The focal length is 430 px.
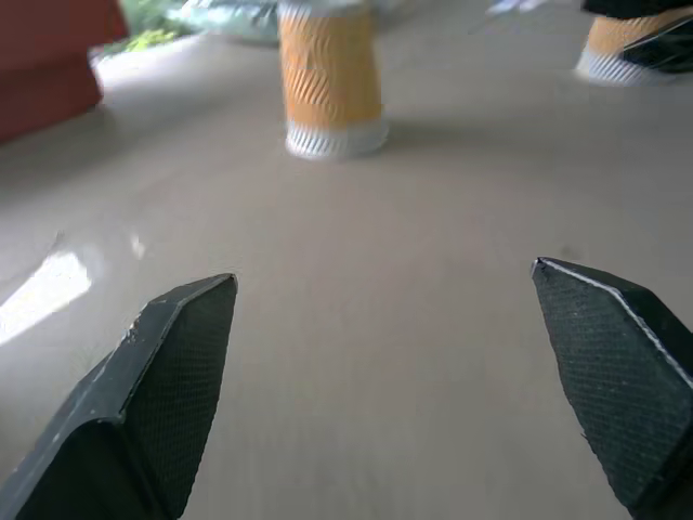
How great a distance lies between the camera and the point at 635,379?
0.067m

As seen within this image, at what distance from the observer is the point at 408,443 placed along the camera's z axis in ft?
0.424

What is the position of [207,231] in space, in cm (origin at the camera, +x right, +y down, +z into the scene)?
(-7.4, -1.6, 23.0)

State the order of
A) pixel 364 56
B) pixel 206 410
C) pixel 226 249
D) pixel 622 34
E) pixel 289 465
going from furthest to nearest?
1. pixel 622 34
2. pixel 364 56
3. pixel 226 249
4. pixel 289 465
5. pixel 206 410

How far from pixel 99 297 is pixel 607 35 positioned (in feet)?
1.305

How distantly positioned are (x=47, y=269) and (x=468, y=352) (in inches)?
8.09

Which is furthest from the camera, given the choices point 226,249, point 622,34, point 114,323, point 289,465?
point 622,34

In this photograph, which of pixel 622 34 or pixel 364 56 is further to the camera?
pixel 622 34

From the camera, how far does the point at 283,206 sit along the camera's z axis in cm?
24.4

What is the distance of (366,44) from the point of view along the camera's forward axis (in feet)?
0.851

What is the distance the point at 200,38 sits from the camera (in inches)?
25.92

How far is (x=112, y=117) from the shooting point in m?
0.393

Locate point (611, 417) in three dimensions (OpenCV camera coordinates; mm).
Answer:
(46, 27, 73)

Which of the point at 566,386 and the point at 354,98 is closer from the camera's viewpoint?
the point at 566,386

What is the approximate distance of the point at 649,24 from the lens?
31.1 cm

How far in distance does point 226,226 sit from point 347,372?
0.384 feet

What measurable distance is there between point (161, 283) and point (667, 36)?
382mm

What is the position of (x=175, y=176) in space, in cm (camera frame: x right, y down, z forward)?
(-11.3, -5.7, 28.5)

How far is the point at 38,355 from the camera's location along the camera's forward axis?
169mm

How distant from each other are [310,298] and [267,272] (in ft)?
0.091

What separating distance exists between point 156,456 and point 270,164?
24.5cm

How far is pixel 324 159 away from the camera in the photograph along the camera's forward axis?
28.6cm

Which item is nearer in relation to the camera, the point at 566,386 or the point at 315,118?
the point at 566,386
